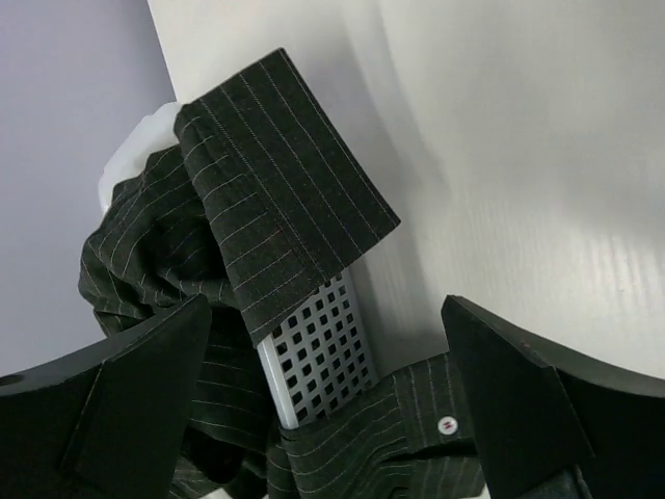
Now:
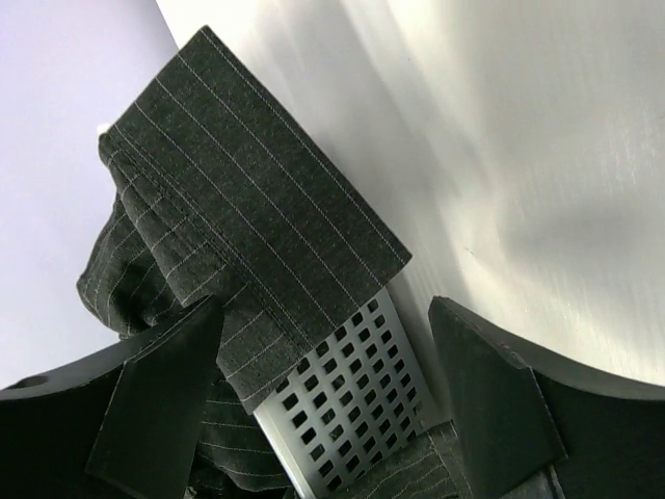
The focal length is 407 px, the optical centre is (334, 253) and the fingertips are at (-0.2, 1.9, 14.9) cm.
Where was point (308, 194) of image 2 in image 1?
[333, 171]
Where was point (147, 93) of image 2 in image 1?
[231, 81]
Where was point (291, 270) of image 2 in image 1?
[315, 223]
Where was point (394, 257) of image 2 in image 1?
[389, 220]
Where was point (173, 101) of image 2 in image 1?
[248, 90]
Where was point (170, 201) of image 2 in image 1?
[233, 159]
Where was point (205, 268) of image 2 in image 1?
[250, 213]
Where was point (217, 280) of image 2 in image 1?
[258, 223]
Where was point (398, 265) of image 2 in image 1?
[391, 226]
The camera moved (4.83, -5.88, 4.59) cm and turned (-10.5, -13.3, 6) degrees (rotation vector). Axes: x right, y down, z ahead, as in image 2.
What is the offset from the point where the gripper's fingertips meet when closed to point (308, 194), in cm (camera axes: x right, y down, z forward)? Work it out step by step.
Same point in image 1: (333, 171)
Lens distortion: small
Corrected for the turn = (333, 171) rotated by (10.5, 13.3, -6) degrees = (418, 81)
Disparity in y = 81 - 194 = -113 px
Pixels from centre = 81 - 253 = -172 px
Depth = (focal length * move down - pixels from centre * move ahead) / disparity = (407 * (-5.88) - (-172) * 4.59) / (-113) = (-2393.16 - (-789.48)) / (-113) = -1603.68 / (-113) = 14.2 cm
Right of the camera = (x - centre x) * depth / focal length = (308 - 334) * 14.2 / 407 = -0.9 cm
Down from the camera = (y - centre y) * depth / focal length = (194 - 253) * 14.2 / 407 = -2.1 cm
From the fingertips = (right, down, depth) - fingertips = (-0.9, -2.1, 14.2) - (-0.2, 1.9, 14.9) = (-0.7, -4.0, -0.7) cm
If I closed now, would that point be between the fingertips? no
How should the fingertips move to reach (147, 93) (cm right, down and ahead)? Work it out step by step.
Same point in image 1: (231, 81)
Lens distortion: small
Corrected for the turn = (231, 81) rotated by (10.5, 13.3, -6) degrees = (300, 1)
Disparity in x = 300 - 147 = 153 px
Pixels from centre = 300 - 334 = -34 px
Depth = (focal length * move right - pixels from centre * move ahead) / disparity = (407 * 4.83 - (-34) * 4.59) / 153 = (1965.81 - (-156.06)) / 153 = 2121.87 / 153 = 13.9 cm
Right of the camera = (x - centre x) * depth / focal length = (147 - 334) * 13.9 / 407 = -6.4 cm
Down from the camera = (y - centre y) * depth / focal length = (93 - 253) * 13.9 / 407 = -5.5 cm
From the fingertips = (right, down, depth) - fingertips = (-6.4, -5.5, 13.9) - (-0.2, 1.9, 14.9) = (-6.2, -7.4, -1.0) cm
If I closed now, would that point be between the fingertips? no
